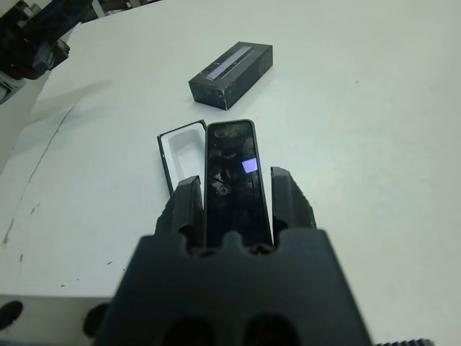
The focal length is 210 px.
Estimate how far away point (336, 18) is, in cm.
37.4
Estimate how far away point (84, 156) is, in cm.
23.8
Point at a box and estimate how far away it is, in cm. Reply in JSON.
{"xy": [218, 86], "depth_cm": 24.0}
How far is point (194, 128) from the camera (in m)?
0.21
